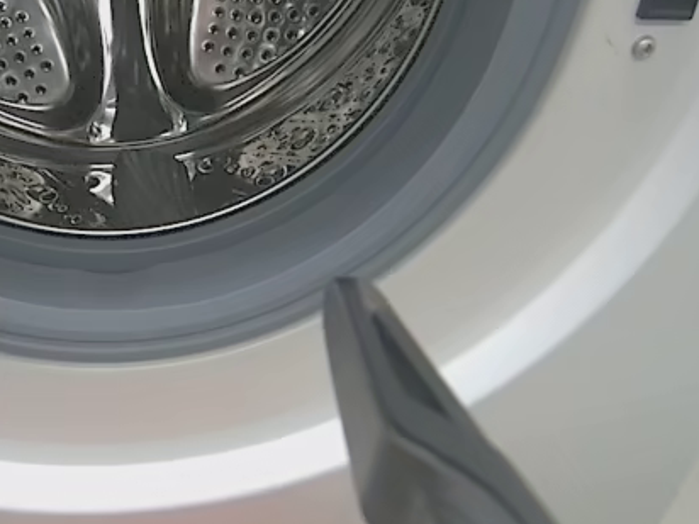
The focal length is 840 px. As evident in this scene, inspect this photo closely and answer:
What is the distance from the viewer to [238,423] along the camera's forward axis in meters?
0.386

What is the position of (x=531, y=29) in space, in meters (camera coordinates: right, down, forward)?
(0.063, -0.081, 0.302)

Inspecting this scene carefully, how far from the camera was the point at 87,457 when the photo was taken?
0.373 meters

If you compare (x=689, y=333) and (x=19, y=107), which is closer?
(x=689, y=333)

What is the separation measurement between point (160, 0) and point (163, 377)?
35.4 cm

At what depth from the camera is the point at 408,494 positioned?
76mm

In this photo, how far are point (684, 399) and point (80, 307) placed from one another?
27.8cm

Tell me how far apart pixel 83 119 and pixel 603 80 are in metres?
0.453

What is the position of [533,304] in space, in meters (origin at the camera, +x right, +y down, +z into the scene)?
(0.075, 0.019, 0.382)

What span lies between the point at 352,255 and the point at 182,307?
7.3 cm

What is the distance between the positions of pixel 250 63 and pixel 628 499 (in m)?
0.393

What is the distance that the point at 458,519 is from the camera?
0.226ft

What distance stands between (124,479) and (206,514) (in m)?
0.041

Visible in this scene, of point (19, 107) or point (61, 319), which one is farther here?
point (19, 107)

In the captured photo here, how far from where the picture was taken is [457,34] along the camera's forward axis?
32.0cm

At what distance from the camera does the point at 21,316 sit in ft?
1.056

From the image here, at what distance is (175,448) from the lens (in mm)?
384

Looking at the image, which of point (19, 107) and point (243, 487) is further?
point (19, 107)

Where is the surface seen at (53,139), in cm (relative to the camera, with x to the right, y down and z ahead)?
(-24.5, -9.6, 64.9)

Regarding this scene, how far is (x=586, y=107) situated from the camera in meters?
0.331

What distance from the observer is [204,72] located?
64.7 cm
